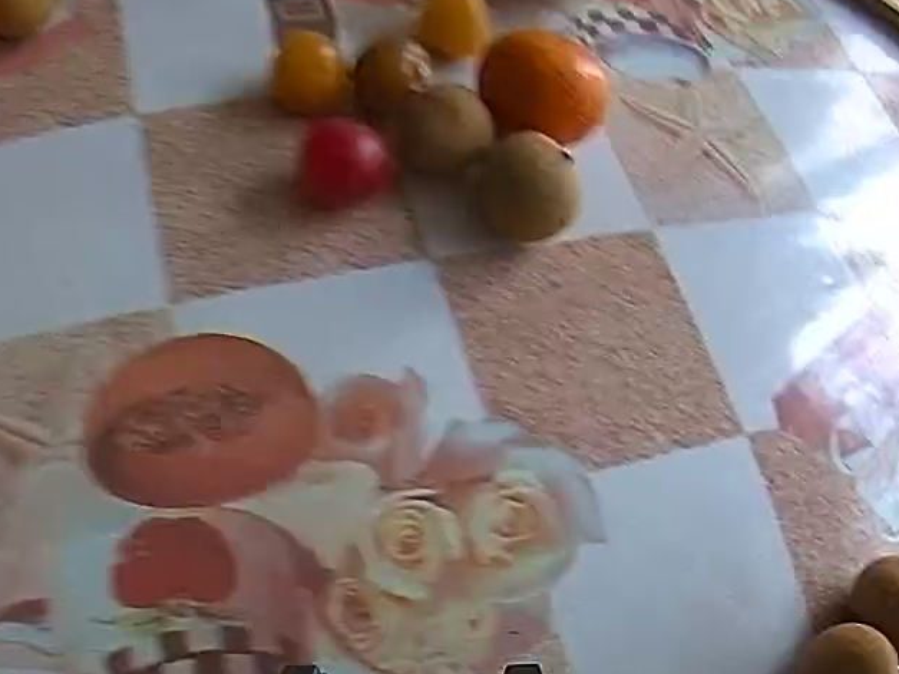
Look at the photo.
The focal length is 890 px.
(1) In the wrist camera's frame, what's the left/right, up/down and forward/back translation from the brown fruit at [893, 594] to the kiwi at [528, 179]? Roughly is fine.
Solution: 87 mm left, 100 mm up and 19 mm forward.
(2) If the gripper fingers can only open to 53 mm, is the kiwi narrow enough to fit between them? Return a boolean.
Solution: True
